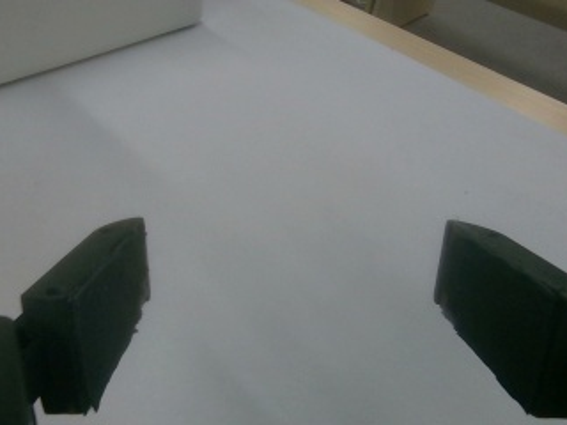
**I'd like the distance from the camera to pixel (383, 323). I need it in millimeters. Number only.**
203

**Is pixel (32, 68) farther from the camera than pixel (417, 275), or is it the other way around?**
pixel (32, 68)

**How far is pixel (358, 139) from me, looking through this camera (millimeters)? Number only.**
293

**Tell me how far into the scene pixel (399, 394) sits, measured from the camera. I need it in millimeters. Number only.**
180

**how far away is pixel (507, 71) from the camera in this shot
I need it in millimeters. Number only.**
1660

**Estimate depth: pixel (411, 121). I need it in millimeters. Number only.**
310

